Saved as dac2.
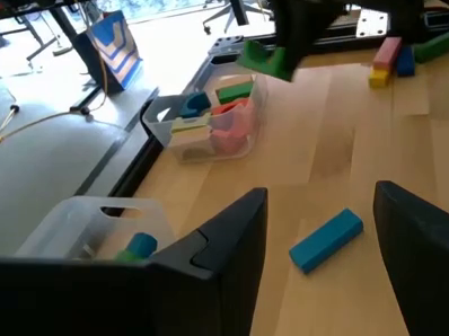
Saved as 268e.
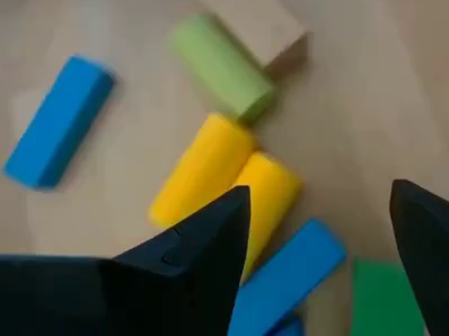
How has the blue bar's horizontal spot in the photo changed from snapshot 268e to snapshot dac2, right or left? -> right
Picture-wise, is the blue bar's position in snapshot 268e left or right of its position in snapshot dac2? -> left
